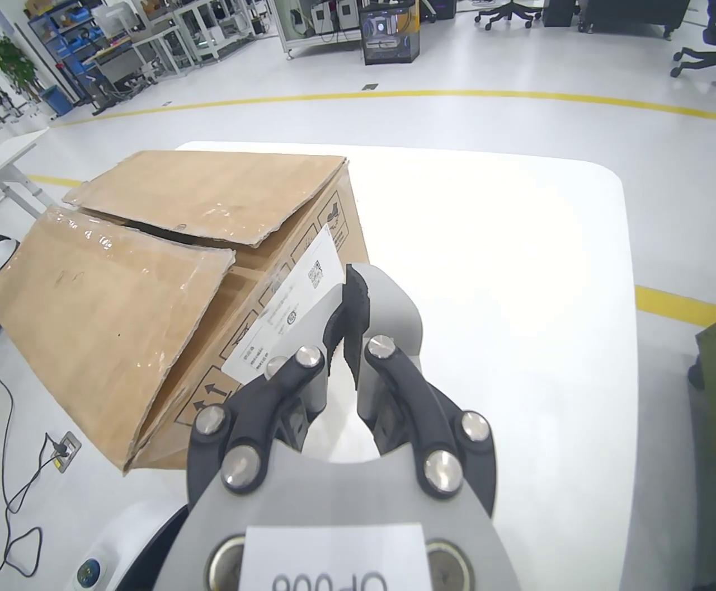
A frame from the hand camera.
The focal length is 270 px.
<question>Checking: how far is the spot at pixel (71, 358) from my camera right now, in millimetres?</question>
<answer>Approximately 158 millimetres.</answer>
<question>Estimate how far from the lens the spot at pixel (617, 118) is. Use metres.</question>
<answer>Approximately 1.303 metres.</answer>
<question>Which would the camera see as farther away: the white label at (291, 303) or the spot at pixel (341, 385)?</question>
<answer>The spot at pixel (341, 385).</answer>
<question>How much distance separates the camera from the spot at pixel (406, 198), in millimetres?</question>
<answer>Approximately 410 millimetres.</answer>
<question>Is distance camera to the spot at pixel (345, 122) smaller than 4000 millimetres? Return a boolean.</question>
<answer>True</answer>
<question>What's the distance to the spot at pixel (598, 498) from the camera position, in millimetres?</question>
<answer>Approximately 182 millimetres.</answer>
